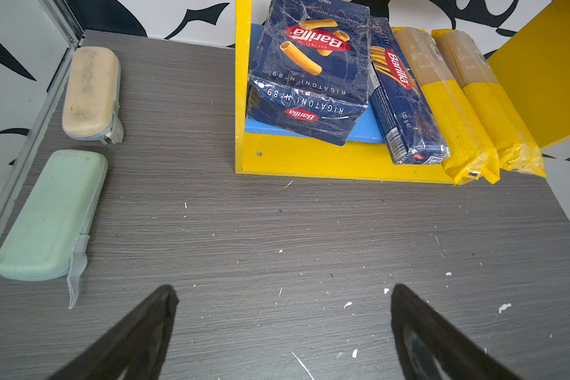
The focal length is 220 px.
### Determine the left-right offset of the beige case at column 91, row 106 from the fingertips.
left 12.3 inches

### Determine the left-right offset of the pale green case at column 42, row 252 from the fingertips.
left 11.8 inches

### If the end effector travels 4 inches straight along where it's pointed, does it stop short of the pale green case at column 42, row 252? Write 1 for yes and 0 for no.
1

### Give the depth of the beige case at column 91, row 106 relative to the camera.
14.6 inches

